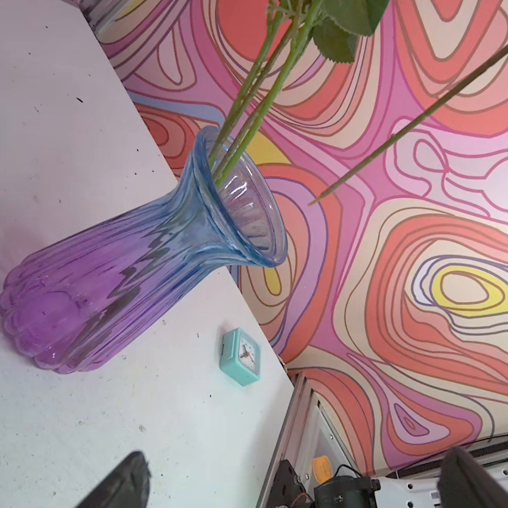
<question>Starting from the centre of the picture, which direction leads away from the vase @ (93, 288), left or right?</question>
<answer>Right.</answer>
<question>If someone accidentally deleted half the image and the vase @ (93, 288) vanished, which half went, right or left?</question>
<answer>Left.</answer>
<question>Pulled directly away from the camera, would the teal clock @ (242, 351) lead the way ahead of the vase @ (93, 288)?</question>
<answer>Yes.</answer>
